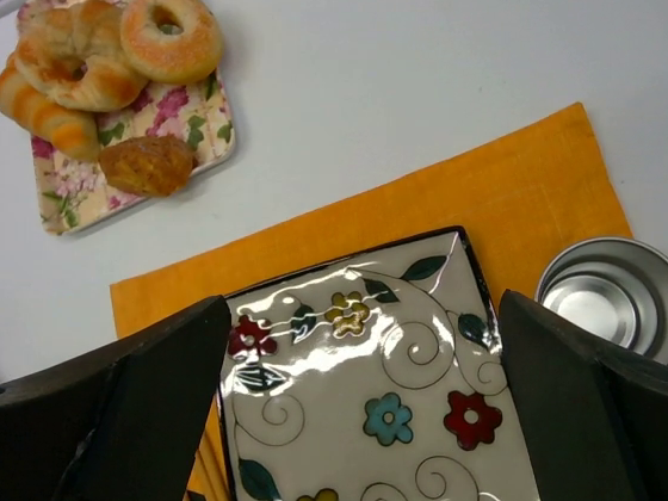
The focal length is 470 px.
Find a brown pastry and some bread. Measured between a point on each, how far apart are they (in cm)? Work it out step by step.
Brown pastry: pixel (142, 166), depth ≈ 39.0 cm
Bread: pixel (65, 41), depth ≈ 42.0 cm
Offset in the image plane ≈ 14.6 cm
Depth offset = 42.0 - 39.0 = 3.0 cm
Total distance = sqrt(offset in the image plane^2 + depth offset^2) = sqrt(14.6^2 + 3.0^2) = 14.9 cm
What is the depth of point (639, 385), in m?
0.075
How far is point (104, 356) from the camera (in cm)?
9.6
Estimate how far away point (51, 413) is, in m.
0.070
